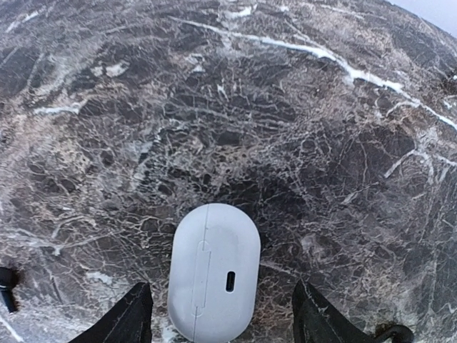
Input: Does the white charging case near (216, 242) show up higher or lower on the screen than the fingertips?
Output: higher
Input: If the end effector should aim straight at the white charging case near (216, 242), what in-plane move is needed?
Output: left by 0.2 centimetres; up by 1.8 centimetres
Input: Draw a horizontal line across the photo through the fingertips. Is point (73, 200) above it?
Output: yes
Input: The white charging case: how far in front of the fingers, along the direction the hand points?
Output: 1.4 centimetres
